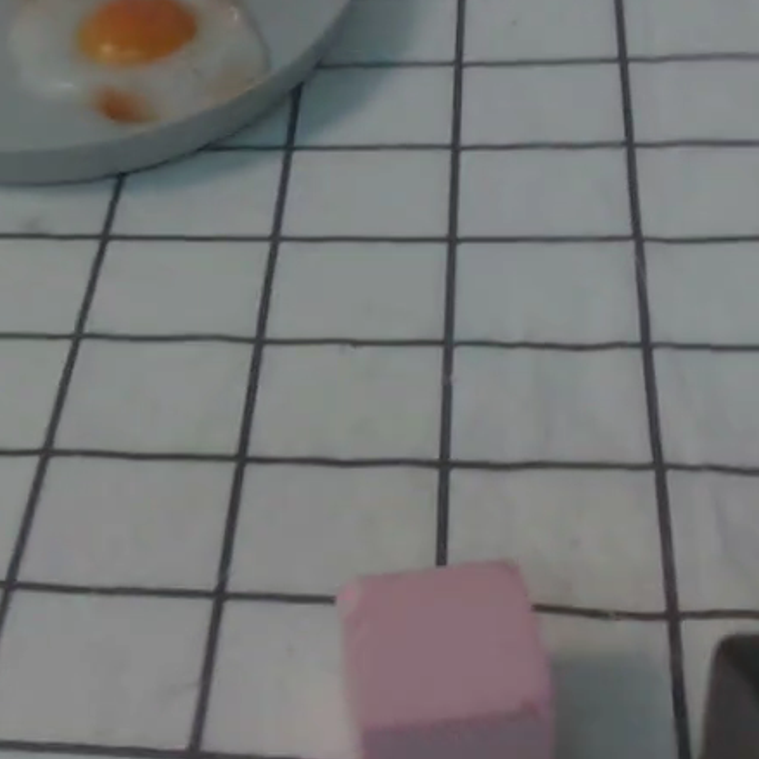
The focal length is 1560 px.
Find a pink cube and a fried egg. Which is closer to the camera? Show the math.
Pink cube: pixel (445, 661), depth ≈ 28.3 cm
Fried egg: pixel (146, 52), depth ≈ 48.5 cm
Comparison: 28.3 < 48.5
Closer to the camera: pink cube
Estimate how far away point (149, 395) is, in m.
0.395
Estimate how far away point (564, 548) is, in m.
0.344
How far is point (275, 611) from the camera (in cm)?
34.2
